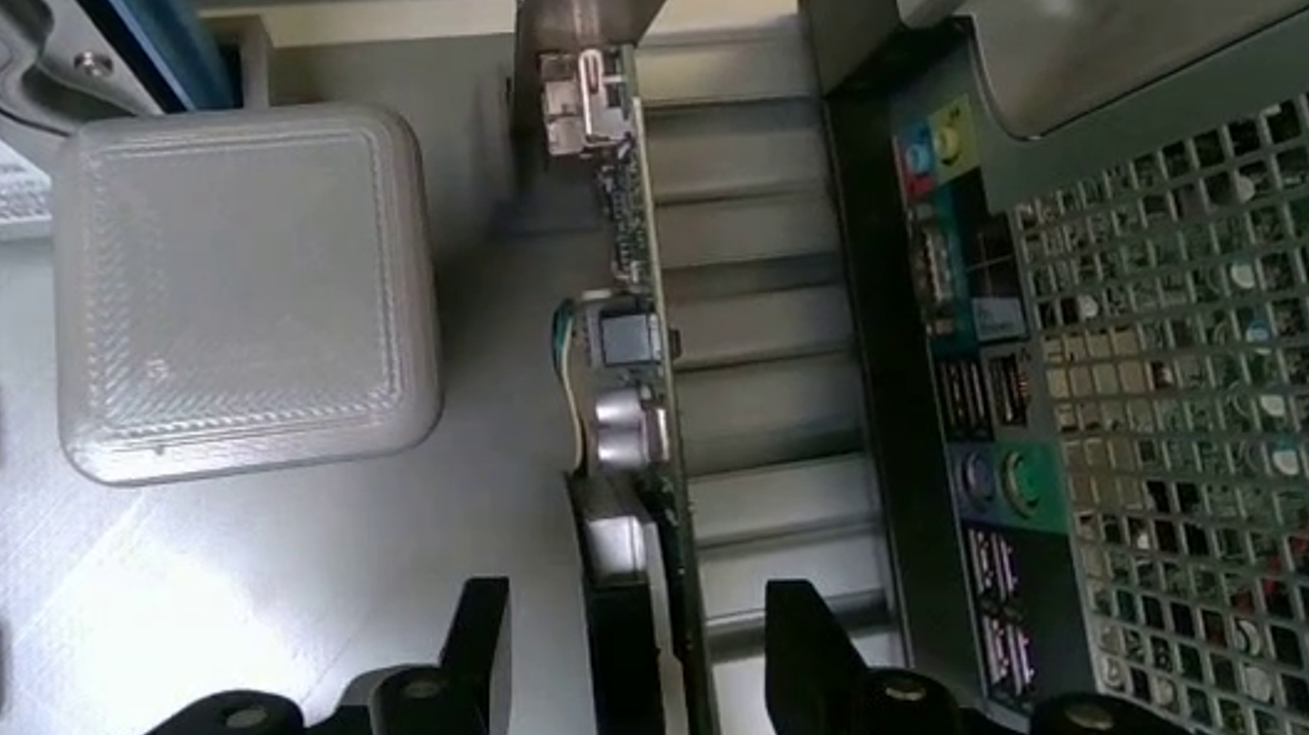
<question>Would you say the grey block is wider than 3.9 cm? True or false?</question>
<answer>False.</answer>
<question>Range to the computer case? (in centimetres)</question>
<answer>About 14.9 cm.</answer>
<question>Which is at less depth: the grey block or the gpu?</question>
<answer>The grey block.</answer>
